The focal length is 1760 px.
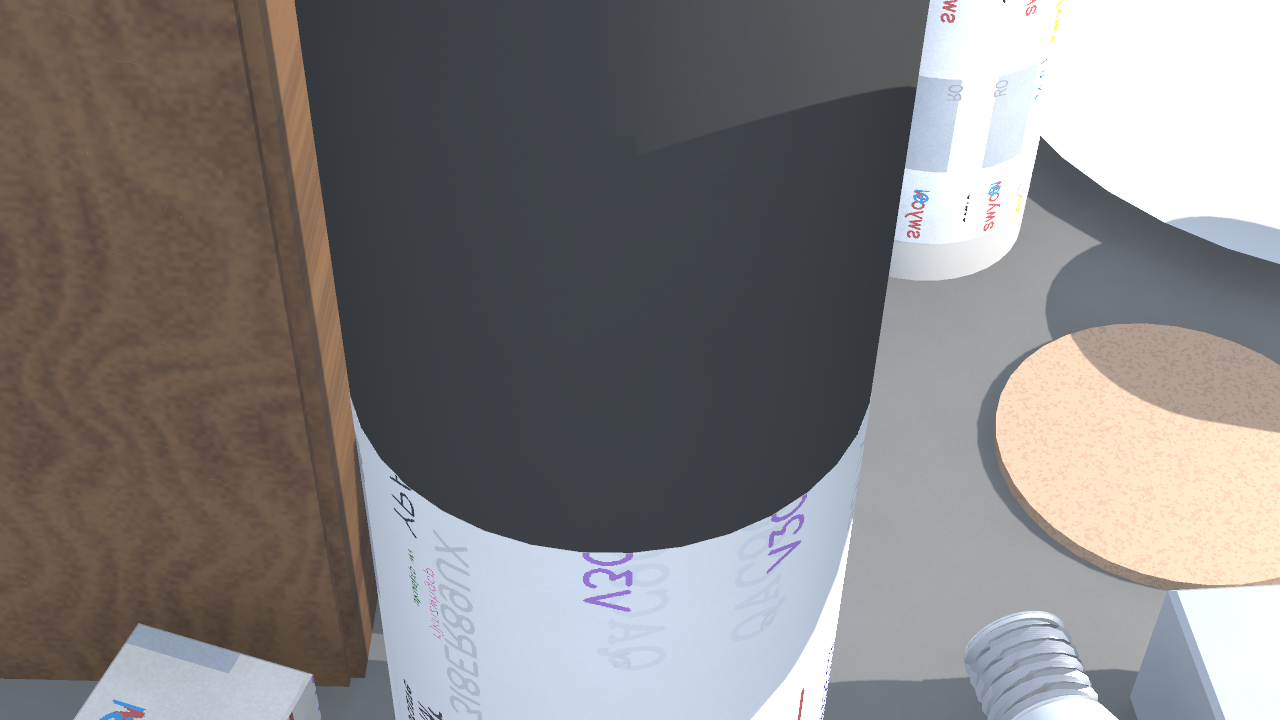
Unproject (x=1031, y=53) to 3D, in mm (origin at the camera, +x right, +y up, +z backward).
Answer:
(110, 86, -495)

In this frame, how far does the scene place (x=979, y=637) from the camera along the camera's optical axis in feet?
1.341

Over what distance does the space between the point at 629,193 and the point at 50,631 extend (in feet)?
0.855

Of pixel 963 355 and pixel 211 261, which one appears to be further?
pixel 963 355

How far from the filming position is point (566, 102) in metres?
0.210

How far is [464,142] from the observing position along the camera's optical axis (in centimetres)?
21.6

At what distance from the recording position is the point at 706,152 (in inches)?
8.43

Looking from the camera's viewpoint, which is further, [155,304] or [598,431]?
[155,304]

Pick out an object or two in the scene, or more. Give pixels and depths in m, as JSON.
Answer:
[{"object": "coaster", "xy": [1149, 453], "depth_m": 0.488}]

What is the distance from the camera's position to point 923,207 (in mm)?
525

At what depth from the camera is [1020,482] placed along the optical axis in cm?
48.0

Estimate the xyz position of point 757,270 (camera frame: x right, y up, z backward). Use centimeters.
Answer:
(1.5, 1.2, -23.1)

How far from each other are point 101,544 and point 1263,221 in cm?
36.2

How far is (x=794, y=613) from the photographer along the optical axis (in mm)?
295

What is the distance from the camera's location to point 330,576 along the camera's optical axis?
40.3 cm

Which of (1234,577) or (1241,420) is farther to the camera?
(1241,420)

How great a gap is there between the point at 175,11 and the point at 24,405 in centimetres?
10.8

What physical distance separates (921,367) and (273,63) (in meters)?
0.258
